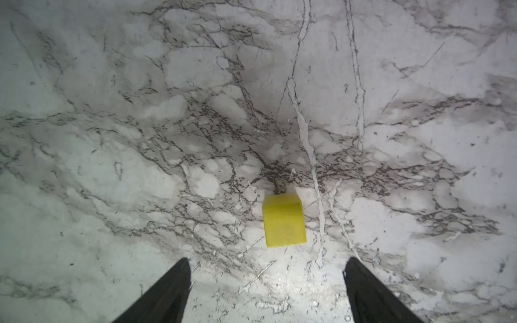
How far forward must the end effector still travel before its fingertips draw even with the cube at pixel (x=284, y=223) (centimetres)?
3.9 cm.
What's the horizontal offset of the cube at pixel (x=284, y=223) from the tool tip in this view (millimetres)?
Right 15 mm.
